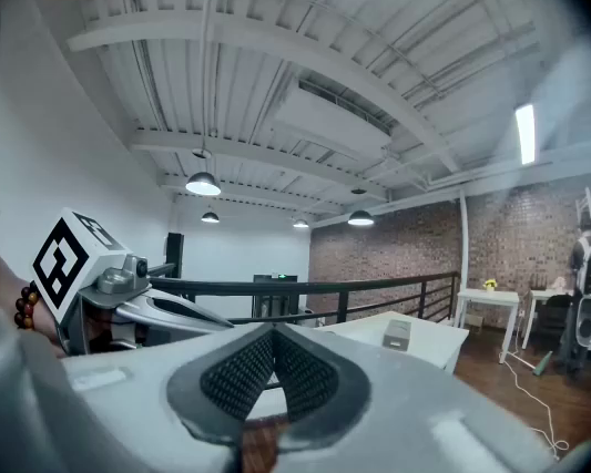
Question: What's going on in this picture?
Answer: It's a wide-angle view from a gripper in a loft-like room with a high white ceiling, a railing and some tables.

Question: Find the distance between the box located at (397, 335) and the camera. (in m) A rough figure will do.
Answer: 0.6

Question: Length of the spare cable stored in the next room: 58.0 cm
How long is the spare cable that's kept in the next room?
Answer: 58.0 cm

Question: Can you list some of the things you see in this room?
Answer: There are hanging lamps, white tables, a dark railing, a brick wall and a cube with a black-and-white marker.

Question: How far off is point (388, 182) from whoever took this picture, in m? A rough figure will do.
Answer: 3.5

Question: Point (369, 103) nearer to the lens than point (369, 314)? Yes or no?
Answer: Yes.

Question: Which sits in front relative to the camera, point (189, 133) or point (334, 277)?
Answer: point (189, 133)

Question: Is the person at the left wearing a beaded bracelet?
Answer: Yes, on the wrist.

